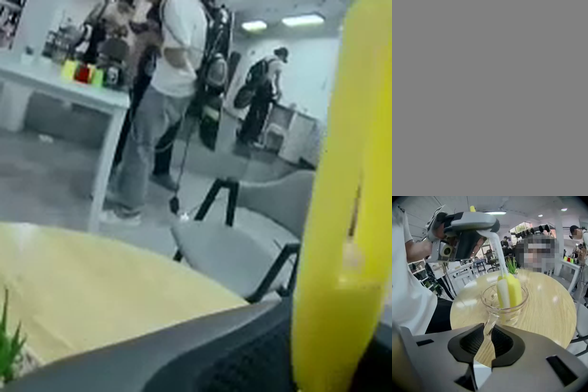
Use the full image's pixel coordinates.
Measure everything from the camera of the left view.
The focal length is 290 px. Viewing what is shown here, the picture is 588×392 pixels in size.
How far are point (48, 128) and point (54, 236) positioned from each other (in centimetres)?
278.2

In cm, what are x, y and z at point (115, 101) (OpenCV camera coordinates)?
(-38.2, -41.6, 132.3)

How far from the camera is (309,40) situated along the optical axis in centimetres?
430.2

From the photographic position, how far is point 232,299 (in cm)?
41.1

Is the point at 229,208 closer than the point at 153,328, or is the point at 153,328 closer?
the point at 153,328

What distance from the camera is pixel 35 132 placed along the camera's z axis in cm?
280.3

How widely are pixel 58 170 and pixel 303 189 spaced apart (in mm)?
1891

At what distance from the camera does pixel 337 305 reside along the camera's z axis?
0.061m

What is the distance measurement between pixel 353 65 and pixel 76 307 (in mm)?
368

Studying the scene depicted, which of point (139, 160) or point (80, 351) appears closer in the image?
point (80, 351)

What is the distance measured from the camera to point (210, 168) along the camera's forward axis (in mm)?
3262

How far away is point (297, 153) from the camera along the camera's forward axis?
394.8 cm

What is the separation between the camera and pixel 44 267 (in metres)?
0.374

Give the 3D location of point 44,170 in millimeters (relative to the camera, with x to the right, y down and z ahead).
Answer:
(-1140, -168, 2206)

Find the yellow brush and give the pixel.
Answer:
[355,195]

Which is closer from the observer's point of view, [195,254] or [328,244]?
[328,244]

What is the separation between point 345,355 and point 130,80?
1.692 m

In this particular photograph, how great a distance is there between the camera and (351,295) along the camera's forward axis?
58 mm
